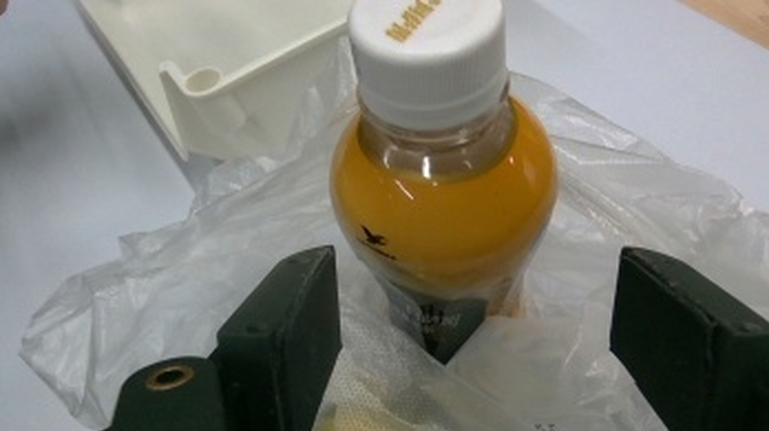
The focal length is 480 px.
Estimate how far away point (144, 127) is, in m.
0.320
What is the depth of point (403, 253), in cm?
11.2
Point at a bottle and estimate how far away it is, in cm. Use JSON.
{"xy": [445, 180], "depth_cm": 10.4}
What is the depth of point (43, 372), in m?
0.169
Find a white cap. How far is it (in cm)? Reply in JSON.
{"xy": [429, 43], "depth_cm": 8.3}
